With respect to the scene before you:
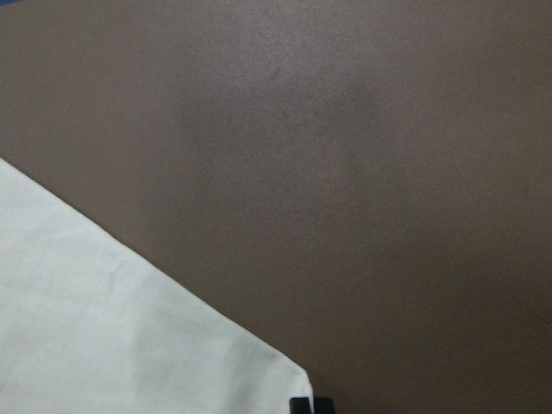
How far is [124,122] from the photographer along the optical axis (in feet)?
0.62

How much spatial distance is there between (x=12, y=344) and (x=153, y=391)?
0.07 meters

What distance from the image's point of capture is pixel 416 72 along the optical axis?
0.18 metres

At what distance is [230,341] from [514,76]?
6.65 inches

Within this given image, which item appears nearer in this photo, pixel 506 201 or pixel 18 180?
pixel 506 201

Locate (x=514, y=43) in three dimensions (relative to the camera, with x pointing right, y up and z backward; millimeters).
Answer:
(106, 72, -177)

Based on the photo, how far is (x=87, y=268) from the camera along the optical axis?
0.588 feet

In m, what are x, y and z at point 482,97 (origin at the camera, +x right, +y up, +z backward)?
(0.090, 0.048, -0.175)

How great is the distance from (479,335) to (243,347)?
0.10 metres

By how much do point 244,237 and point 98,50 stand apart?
119 millimetres

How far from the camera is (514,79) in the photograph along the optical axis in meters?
0.17

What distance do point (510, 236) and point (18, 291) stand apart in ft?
0.71

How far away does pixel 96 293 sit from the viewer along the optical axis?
0.18m

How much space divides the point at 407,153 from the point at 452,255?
0.05 metres

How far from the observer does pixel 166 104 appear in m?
0.19

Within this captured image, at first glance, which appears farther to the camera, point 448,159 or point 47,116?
point 47,116

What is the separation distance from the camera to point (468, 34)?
0.590 feet

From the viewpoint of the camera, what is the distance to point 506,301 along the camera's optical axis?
0.16m

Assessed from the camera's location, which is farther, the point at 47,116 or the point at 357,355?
the point at 47,116

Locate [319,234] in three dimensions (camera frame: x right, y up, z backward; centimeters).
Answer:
(1.8, -1.2, -17.3)

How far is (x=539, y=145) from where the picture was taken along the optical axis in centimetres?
17.0
